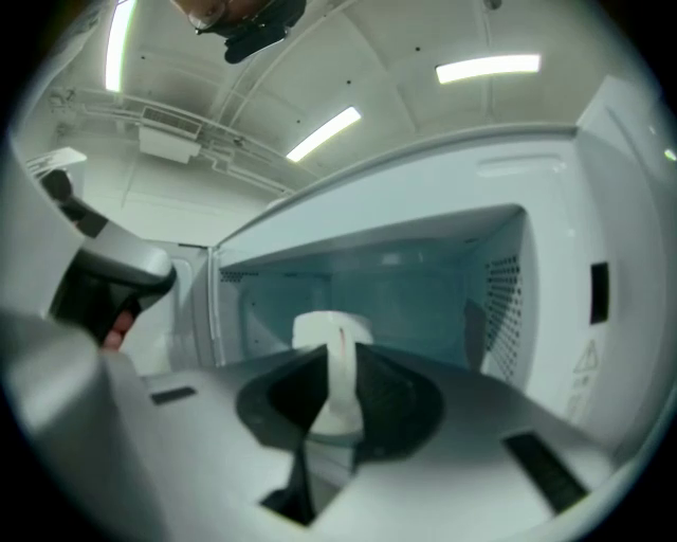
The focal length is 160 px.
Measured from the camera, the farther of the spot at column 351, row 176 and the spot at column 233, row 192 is the spot at column 233, row 192.
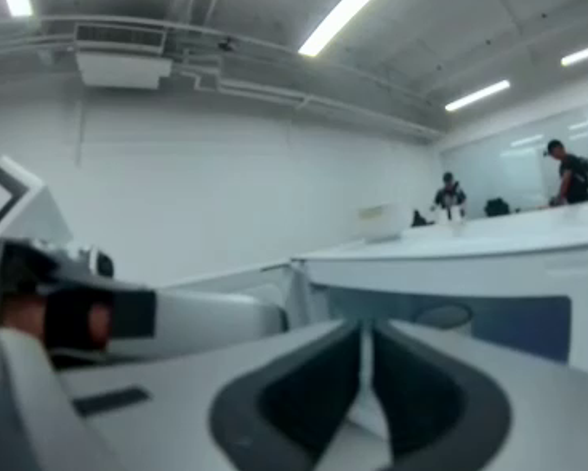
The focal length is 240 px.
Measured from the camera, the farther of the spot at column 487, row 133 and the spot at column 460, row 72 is the spot at column 487, row 133.
